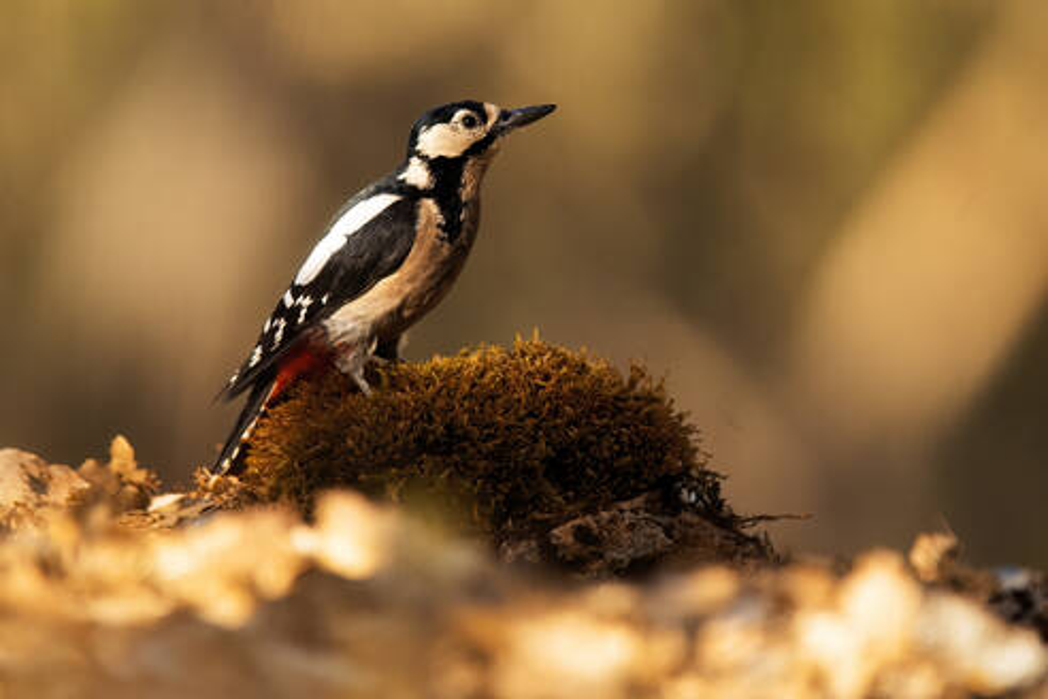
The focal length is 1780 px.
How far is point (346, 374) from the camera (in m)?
0.81
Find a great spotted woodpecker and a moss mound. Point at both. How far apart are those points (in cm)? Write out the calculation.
Great spotted woodpecker: at (375, 263), depth ≈ 83.4 cm
Moss mound: at (484, 437), depth ≈ 72.9 cm
Offset across the image ≈ 9.3 cm
Depth offset = 83.4 − 72.9 = 10.5 cm
Straight-line distance = √(offset across the image² + depth offset²) = √(9.3² + 10.5²) = 14.0 cm
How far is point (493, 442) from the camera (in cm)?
72.4
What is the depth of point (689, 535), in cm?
70.8
